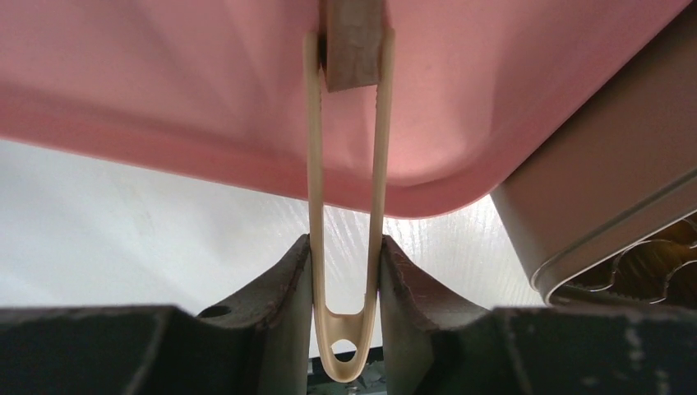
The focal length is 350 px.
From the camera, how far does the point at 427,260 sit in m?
0.217

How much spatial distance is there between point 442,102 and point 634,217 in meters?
0.068

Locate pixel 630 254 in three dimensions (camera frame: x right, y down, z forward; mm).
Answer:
(135, 27, 169)

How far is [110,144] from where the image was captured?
0.118 meters

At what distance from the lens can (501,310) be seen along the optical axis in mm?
34

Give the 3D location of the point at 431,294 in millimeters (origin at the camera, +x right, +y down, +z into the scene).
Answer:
(19, 23, 84)

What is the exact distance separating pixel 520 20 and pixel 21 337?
5.09 inches

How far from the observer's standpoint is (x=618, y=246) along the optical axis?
103 mm

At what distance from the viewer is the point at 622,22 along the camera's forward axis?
105 mm

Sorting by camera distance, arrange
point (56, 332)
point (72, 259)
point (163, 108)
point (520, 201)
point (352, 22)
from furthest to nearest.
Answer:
1. point (72, 259)
2. point (520, 201)
3. point (163, 108)
4. point (352, 22)
5. point (56, 332)

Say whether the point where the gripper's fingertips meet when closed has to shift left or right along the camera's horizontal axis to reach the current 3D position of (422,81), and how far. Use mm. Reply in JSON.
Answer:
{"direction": "right", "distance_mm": 26}

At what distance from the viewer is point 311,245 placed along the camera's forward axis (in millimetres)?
125

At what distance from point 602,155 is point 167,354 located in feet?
0.426

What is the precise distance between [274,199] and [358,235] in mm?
52

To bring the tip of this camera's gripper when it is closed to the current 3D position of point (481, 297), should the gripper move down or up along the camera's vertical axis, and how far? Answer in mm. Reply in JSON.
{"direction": "down", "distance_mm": 58}

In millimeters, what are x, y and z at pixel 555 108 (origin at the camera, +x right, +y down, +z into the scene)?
(72, -32, 123)

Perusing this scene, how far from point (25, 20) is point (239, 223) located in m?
0.104

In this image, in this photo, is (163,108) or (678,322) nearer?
(678,322)

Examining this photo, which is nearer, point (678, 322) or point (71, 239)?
point (678, 322)

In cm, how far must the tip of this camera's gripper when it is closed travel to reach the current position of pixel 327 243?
4.5

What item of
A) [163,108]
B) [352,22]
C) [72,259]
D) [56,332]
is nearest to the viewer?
[56,332]

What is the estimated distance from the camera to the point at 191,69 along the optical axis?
10.9 cm

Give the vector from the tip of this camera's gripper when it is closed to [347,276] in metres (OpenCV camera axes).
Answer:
(0.000, 0.032, 0.075)

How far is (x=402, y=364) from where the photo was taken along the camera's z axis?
0.069 meters

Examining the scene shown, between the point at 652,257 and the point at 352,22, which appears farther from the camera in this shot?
the point at 652,257

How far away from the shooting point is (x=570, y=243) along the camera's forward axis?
11.6 cm

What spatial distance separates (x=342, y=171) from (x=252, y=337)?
10.6 cm
